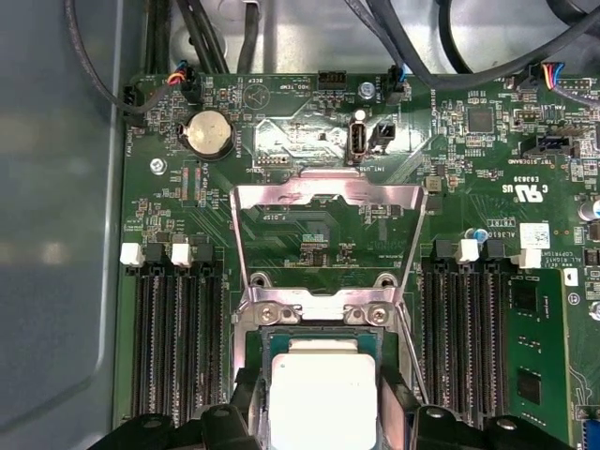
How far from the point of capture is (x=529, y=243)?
163 millimetres

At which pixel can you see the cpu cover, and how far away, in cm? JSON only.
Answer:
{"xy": [328, 194], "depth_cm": 16.5}

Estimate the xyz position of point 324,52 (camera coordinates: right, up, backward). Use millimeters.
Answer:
(14, 89, -187)

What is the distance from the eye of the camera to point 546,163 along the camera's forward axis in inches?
6.53

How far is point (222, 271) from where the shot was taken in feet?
0.536

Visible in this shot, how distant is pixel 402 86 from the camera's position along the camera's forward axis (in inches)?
6.21

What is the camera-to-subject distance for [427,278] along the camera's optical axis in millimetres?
160

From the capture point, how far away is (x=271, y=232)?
0.542 feet

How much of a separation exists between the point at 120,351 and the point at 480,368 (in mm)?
154

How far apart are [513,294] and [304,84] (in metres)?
0.128

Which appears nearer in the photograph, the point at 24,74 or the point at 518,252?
the point at 24,74

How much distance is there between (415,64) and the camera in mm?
143

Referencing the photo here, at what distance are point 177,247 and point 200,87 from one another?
0.244ft

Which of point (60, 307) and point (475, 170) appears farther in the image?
point (475, 170)

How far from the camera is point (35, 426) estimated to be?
0.117m

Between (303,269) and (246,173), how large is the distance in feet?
0.163

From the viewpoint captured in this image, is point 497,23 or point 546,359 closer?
point 546,359

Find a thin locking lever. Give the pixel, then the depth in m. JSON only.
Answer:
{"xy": [410, 352], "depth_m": 0.144}

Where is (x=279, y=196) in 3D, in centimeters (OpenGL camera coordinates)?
(-0.8, 1.4, -16.3)
